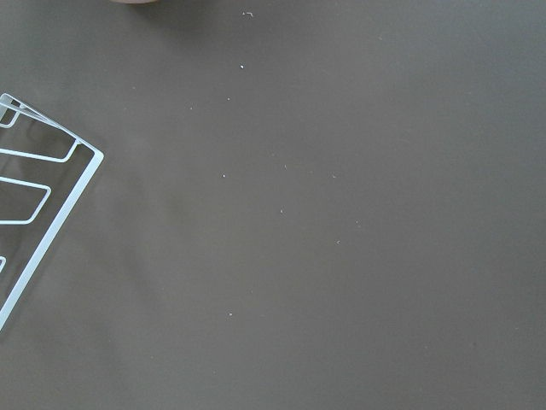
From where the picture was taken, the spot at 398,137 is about 366 mm away.
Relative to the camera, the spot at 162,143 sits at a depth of 400 mm.
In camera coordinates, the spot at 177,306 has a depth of 384 mm.
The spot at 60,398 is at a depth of 394 mm.
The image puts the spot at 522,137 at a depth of 350 mm.
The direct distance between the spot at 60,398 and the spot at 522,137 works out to 502 mm.
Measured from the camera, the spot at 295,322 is 366 mm away.
